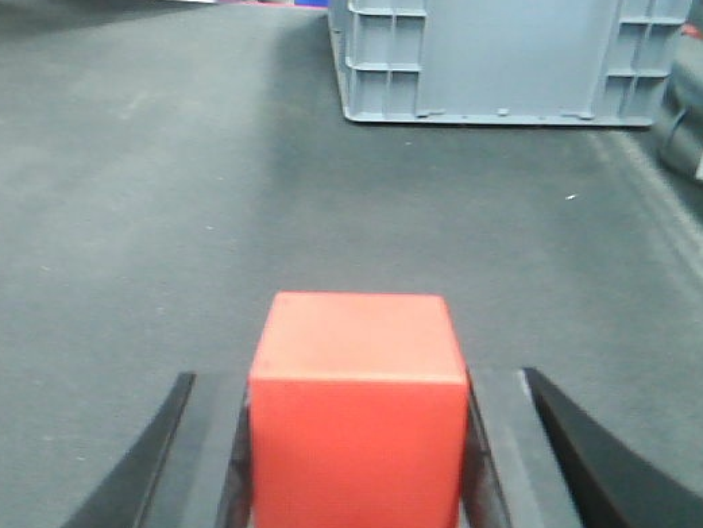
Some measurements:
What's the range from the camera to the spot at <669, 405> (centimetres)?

43.9 centimetres

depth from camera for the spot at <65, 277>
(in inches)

20.7 inches

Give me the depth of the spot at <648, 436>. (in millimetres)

417 millimetres

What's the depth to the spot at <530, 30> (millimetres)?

761 millimetres

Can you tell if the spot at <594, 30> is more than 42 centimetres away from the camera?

Yes

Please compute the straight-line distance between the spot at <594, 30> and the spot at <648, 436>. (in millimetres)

518 millimetres

